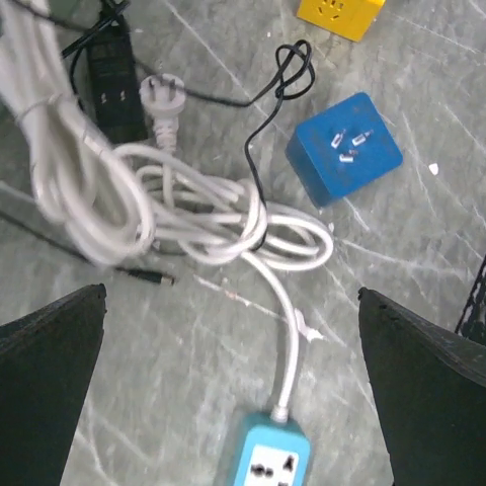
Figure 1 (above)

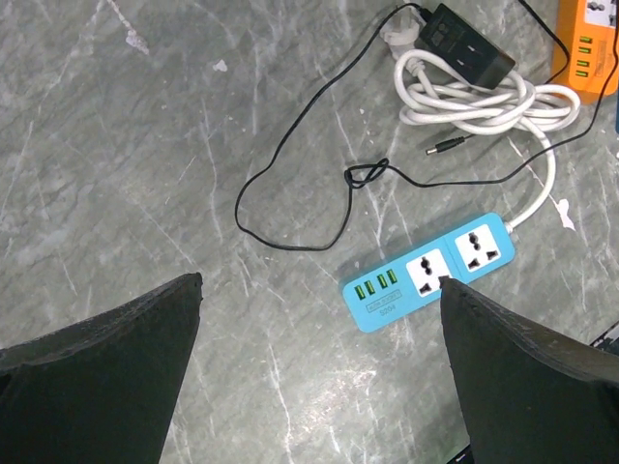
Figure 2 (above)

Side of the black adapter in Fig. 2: right.
